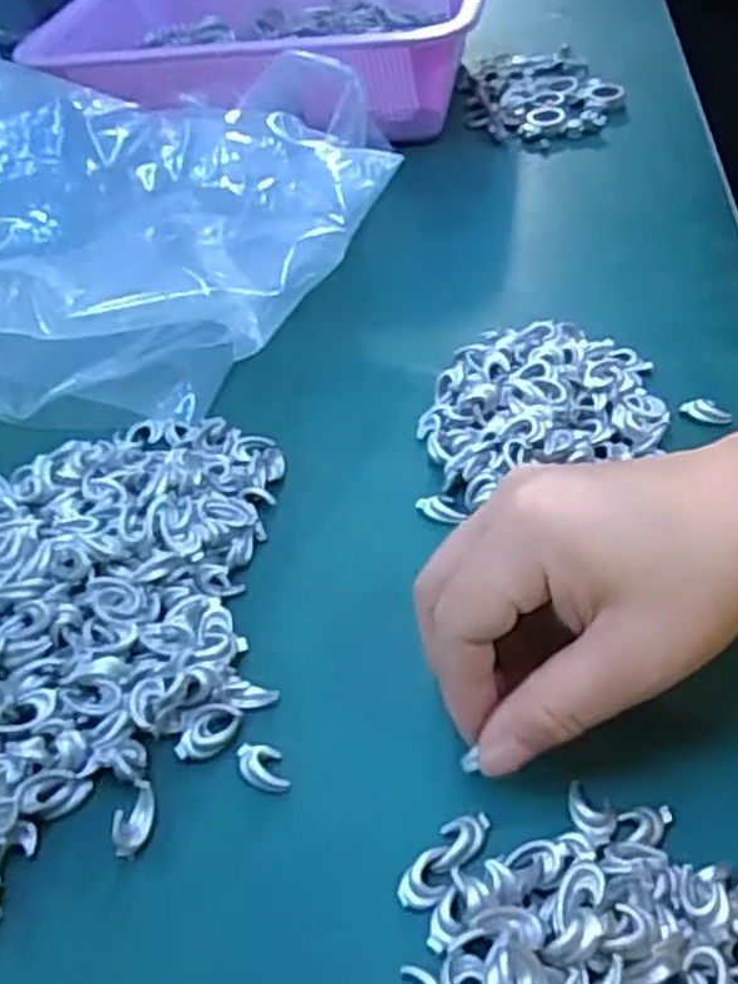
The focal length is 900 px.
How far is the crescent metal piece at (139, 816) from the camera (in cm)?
27.8
